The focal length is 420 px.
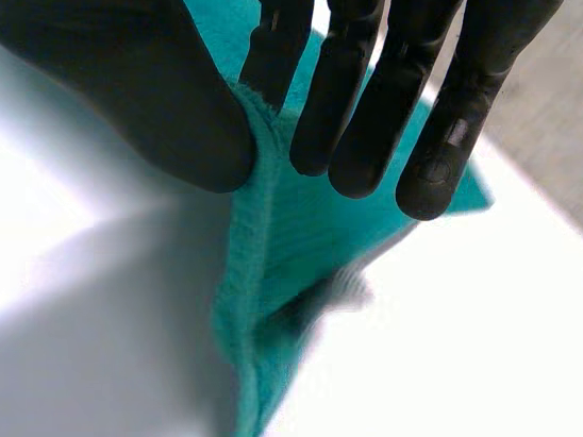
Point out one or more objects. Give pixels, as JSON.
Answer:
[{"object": "towel", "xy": [265, 273]}]

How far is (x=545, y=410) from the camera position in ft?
0.98

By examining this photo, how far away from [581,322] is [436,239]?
0.606 feet

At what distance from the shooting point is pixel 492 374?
0.29m

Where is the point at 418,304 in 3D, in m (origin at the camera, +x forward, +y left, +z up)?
(0.300, -0.091, -0.061)

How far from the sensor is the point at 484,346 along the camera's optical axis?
306 mm

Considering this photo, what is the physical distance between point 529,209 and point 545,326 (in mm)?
218

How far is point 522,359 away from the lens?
1.041 ft

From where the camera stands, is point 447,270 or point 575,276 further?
point 575,276

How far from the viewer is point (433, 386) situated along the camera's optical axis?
26.0 cm

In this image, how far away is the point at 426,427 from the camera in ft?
0.78

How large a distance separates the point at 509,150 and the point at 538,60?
131 mm

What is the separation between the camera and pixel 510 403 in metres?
0.28

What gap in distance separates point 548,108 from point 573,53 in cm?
7.5

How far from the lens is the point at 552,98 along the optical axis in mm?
573

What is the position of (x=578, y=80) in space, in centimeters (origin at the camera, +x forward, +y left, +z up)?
(55.0, -38.5, 18.6)

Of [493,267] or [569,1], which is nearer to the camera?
[493,267]
